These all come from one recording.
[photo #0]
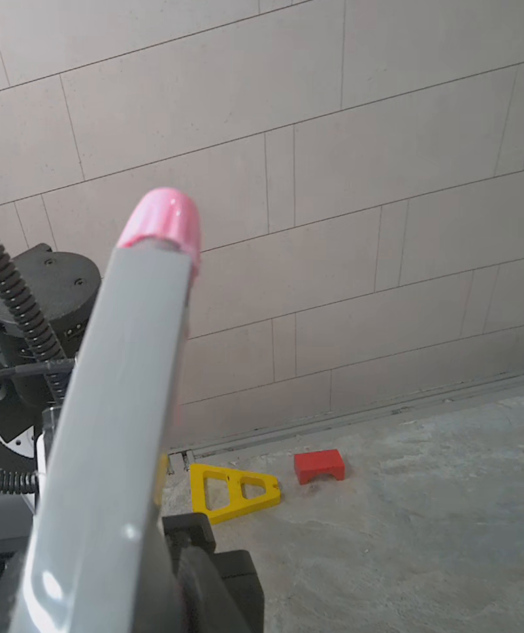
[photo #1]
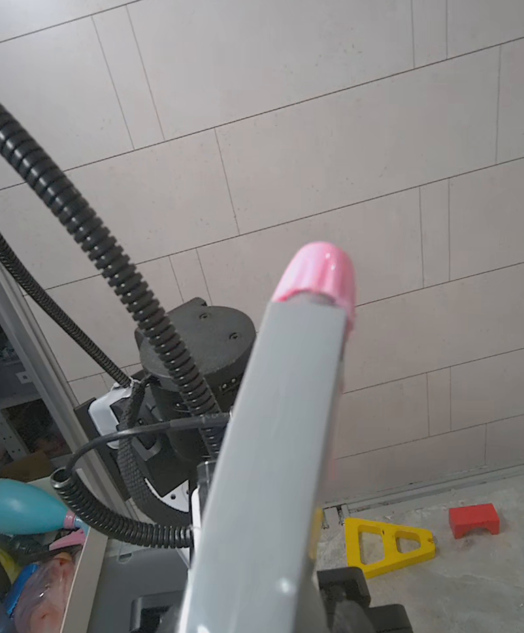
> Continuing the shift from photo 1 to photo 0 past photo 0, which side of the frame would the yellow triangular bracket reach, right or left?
Left
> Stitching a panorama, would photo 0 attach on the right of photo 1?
Yes
